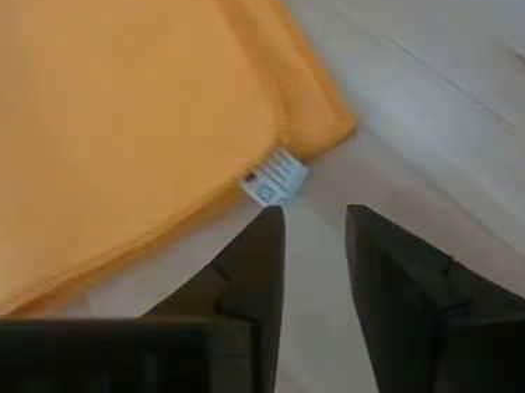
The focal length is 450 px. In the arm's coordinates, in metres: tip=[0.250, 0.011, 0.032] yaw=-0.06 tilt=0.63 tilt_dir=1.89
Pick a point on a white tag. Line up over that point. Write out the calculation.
White tag: at (276, 181)
Where the gripper would land: (339, 228)
Offset right in the picture ≈ -0.022 m
Offset up in the picture ≈ 0.017 m
Picture right, in the arm's axes = (cos(yaw), sin(yaw)) = (cos(-0.06), sin(-0.06)) = (0.998, -0.060)
Picture up, in the arm's axes = (-sin(yaw), cos(yaw)) = (0.060, 0.998)
Move = offset right × picture right + offset up × picture up = -0.022 × (0.998, -0.060) + 0.017 × (0.060, 0.998) = (-0.021, 0.018) m
New position = tip + move = (0.250, 0.011) + (-0.021, 0.018) = (0.229, 0.029) m
Length of the move = √((-0.021)² + 0.018²) = 0.028 m
Already lined up (within 0.02 m)? 0.028 ≥ 0.02, so no
